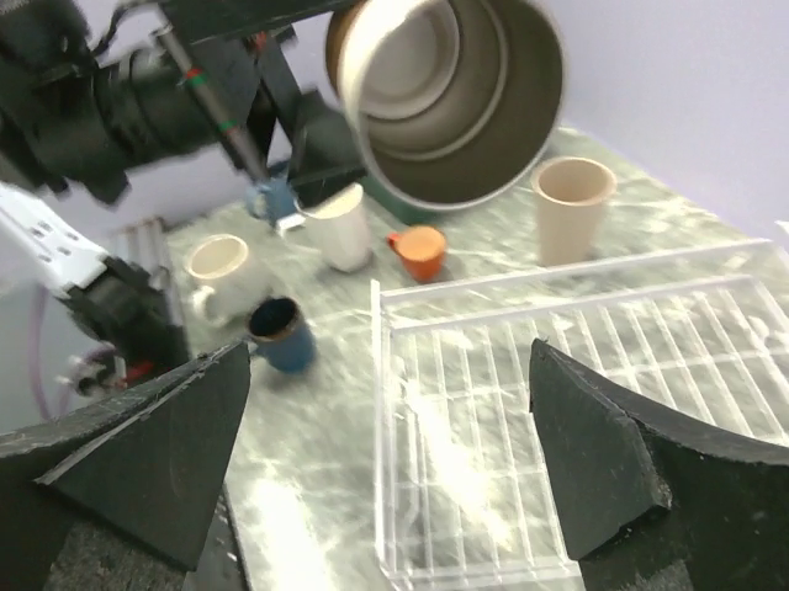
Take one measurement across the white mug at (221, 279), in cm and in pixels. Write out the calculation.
Physical size ≈ 9.2 cm
Endpoints: (191, 303), (252, 256)
Size in the image = sqrt((252 - 191)^2 + (303 - 256)^2) = 77 px
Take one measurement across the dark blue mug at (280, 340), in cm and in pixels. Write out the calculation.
Physical size ≈ 9.2 cm
Endpoints: (262, 303), (297, 372)
Size in the image = sqrt((297 - 262)^2 + (372 - 303)^2) = 77 px
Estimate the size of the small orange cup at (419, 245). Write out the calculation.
Physical size ≈ 6.9 cm
Endpoints: (408, 229), (438, 271)
Size in the image = sqrt((438 - 408)^2 + (271 - 229)^2) = 52 px
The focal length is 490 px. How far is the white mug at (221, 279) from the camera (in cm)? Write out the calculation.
Depth = focal length * physical size / size in the image = 490 * 9.2 / 77 = 58.5 cm
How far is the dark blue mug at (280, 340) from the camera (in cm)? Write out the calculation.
Depth = focal length * physical size / size in the image = 490 * 9.2 / 77 = 58.5 cm
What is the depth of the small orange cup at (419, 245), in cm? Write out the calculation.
Depth = focal length * physical size / size in the image = 490 * 6.9 / 52 = 65.0 cm
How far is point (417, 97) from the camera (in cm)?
22.9
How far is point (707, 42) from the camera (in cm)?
57.4
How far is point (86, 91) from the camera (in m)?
0.241
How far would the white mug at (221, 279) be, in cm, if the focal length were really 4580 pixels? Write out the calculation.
Depth = focal length * physical size / size in the image = 4580 * 9.2 / 77 = 547.2 cm
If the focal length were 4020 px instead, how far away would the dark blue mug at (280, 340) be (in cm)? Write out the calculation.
Depth = focal length * physical size / size in the image = 4020 * 9.2 / 77 = 480.3 cm
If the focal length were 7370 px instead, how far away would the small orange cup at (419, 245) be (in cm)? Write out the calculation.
Depth = focal length * physical size / size in the image = 7370 * 6.9 / 52 = 977.9 cm
